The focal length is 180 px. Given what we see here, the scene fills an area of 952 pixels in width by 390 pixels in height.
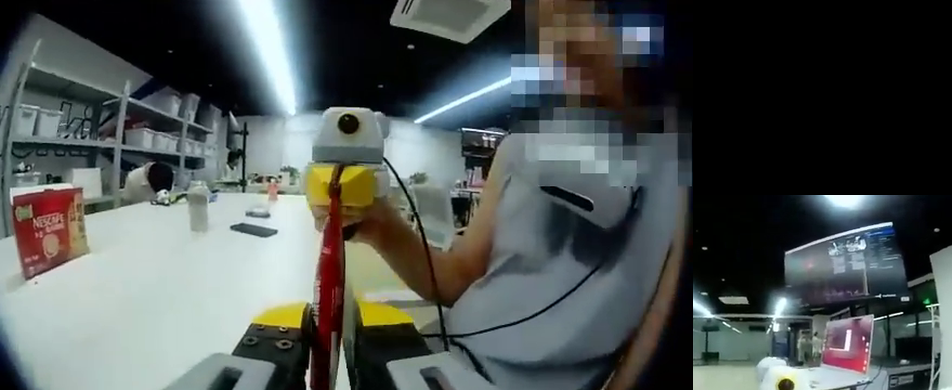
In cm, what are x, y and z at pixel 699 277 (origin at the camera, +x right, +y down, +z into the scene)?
(-259.8, -51.2, 319.3)

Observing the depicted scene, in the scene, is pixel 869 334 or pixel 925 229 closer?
pixel 869 334

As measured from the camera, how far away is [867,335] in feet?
2.144

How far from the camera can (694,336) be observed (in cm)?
400.3

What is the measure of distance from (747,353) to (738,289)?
1.787 m

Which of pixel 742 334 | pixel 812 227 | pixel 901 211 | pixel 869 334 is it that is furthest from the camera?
pixel 742 334

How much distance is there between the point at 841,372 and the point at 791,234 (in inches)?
88.94

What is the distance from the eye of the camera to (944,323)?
2.247m

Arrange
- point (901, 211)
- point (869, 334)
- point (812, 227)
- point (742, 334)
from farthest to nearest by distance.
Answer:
point (742, 334) > point (812, 227) > point (901, 211) > point (869, 334)

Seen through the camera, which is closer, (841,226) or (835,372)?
(835,372)

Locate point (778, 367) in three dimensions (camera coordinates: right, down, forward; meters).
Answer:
(-0.059, 0.102, 0.220)

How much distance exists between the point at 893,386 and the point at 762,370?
7.399 ft

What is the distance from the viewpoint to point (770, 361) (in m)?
0.239

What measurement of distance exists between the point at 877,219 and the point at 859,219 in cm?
23.5

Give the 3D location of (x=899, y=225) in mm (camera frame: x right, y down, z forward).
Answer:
(1092, -1012, 2226)

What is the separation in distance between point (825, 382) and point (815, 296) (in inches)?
15.65

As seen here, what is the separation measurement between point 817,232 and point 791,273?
1.757m

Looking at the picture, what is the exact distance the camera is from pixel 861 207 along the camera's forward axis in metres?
2.018

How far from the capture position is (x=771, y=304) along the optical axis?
486.0cm

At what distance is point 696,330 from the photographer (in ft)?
13.320

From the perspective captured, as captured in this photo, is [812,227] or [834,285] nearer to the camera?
[834,285]

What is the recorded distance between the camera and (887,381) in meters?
1.937

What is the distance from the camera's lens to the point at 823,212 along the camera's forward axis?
2117mm
